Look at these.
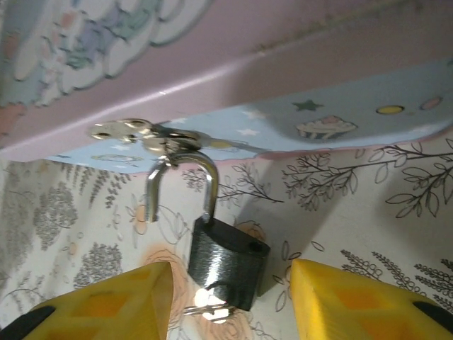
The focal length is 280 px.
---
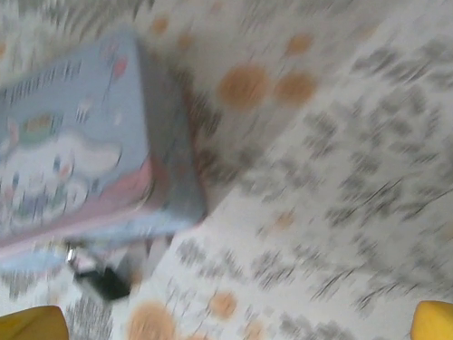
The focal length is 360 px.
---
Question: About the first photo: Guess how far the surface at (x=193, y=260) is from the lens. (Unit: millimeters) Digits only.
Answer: 112

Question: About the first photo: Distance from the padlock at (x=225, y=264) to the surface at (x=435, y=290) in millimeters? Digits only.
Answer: 66

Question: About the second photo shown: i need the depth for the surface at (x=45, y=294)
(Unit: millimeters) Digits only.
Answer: 291

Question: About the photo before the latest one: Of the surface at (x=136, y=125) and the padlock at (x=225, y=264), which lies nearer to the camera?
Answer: surface at (x=136, y=125)

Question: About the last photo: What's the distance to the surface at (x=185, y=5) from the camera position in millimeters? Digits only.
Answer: 332

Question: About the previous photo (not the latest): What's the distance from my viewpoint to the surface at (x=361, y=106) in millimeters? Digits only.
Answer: 65

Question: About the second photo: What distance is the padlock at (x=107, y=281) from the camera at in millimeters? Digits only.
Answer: 248

